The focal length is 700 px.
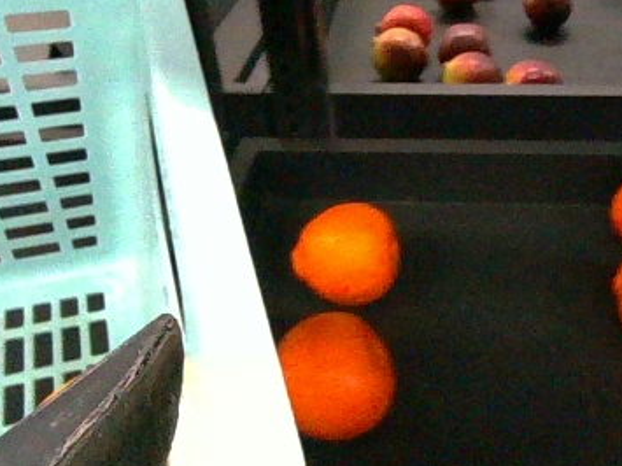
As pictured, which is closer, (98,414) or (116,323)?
(98,414)

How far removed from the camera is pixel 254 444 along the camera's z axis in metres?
0.165

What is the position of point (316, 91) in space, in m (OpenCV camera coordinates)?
(0.005, -0.109, 0.536)

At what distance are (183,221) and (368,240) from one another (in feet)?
1.068

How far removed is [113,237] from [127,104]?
0.094m

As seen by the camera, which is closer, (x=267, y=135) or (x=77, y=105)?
(x=77, y=105)

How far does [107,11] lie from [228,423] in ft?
0.718

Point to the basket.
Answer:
[9, 111]

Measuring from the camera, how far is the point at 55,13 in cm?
32.8

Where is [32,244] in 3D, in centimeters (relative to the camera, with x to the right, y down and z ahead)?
(-15.1, 0.5, 40.6)

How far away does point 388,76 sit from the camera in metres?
0.843

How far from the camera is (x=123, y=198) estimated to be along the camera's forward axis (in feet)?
1.292

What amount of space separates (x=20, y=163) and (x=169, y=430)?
1.074 feet

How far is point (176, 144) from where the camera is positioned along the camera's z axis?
0.230 meters

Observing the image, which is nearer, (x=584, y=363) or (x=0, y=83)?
(x=0, y=83)

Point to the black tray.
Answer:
[551, 463]

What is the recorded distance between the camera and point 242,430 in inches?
6.60

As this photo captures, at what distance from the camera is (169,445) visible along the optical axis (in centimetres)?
10.1

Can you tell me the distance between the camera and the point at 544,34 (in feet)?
3.440
